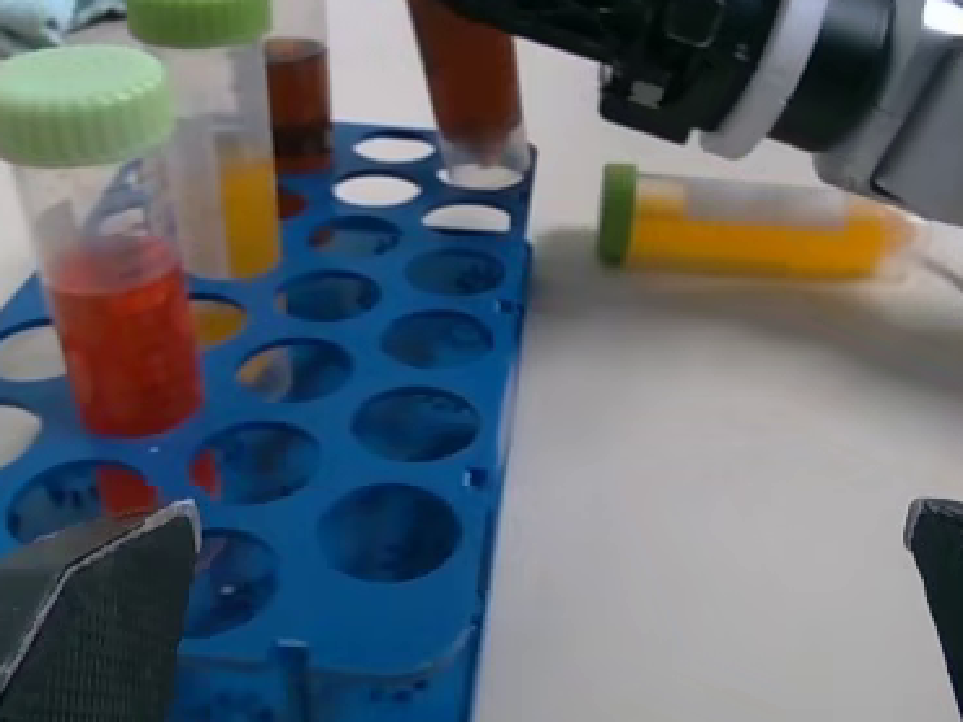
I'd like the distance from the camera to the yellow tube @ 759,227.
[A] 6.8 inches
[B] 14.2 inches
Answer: B
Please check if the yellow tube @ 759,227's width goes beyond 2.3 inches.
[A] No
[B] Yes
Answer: A
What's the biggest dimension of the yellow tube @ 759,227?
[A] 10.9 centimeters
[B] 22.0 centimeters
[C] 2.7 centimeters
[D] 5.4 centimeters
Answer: A
